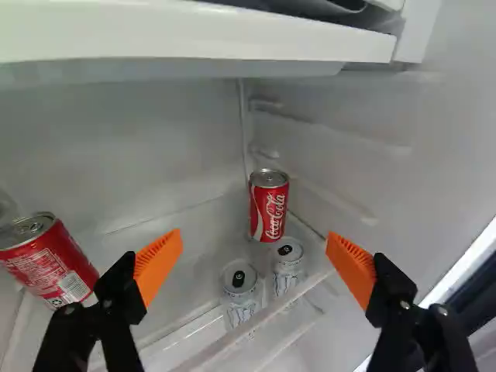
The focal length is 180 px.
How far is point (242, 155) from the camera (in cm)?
40.4
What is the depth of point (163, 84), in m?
0.286
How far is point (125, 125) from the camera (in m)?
0.278
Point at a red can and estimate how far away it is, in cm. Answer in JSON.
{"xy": [269, 184], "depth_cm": 24.2}
